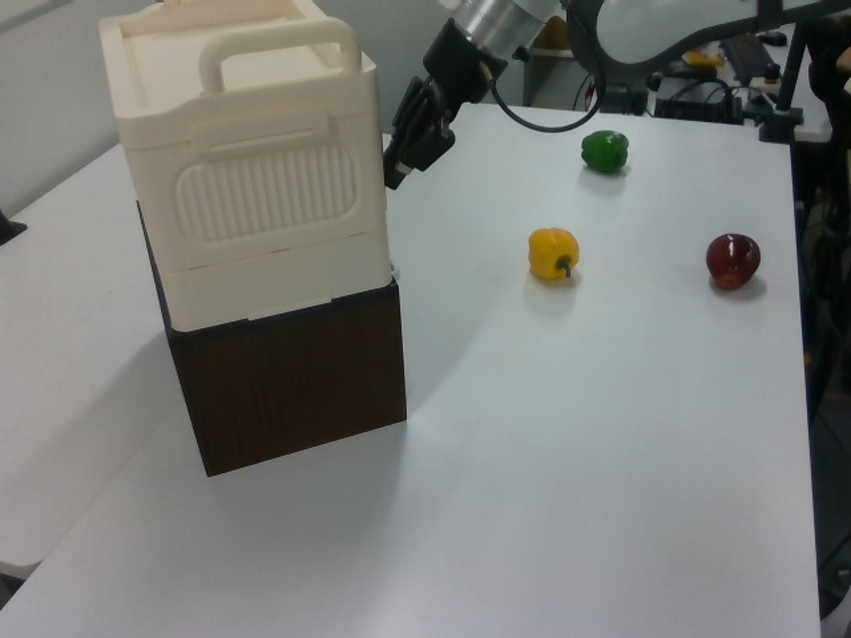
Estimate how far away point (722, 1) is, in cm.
67.8
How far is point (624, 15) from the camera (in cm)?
67.4
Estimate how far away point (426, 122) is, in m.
0.840
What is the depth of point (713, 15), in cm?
68.3
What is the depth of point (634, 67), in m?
0.701
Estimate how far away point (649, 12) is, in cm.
67.3
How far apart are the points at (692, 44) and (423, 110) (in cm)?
27.2
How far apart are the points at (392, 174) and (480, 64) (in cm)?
14.8
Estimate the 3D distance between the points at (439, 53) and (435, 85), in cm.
4.6
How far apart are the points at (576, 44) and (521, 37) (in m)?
0.088
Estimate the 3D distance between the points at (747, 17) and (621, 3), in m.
0.112
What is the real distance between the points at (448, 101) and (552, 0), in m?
0.137
